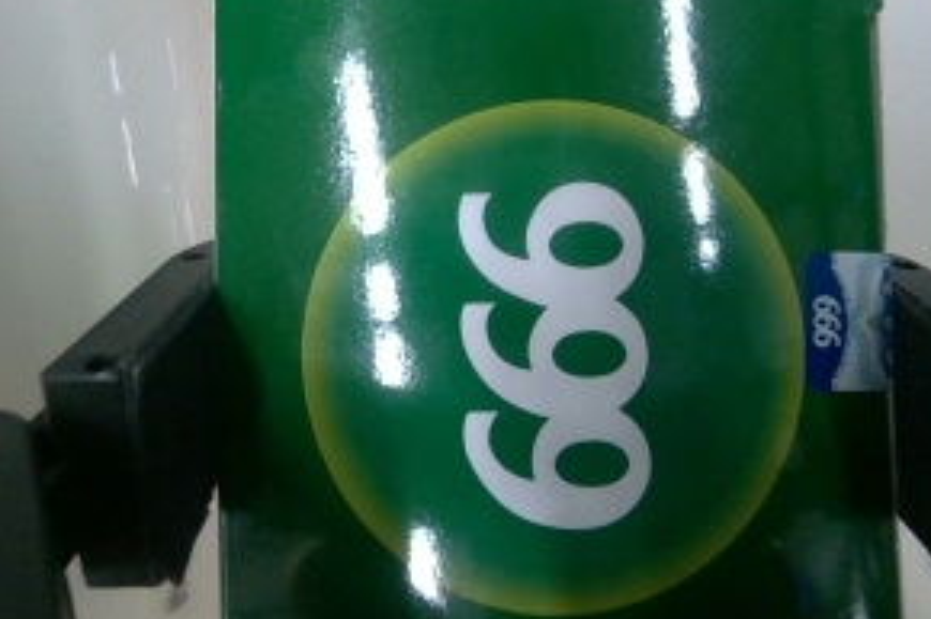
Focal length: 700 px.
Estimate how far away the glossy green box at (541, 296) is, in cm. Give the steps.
Real size ≈ 6.4 cm
Edges: (223, 301), (797, 293)
Size in the image = sqrt((797 - 223)^2 + (301 - 293)^2) = 574 px
Depth = focal length * real size / size in the image = 700 * 6.4 / 574 = 7.8 cm
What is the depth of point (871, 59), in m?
0.077
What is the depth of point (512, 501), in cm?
7.6
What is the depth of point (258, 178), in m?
0.079
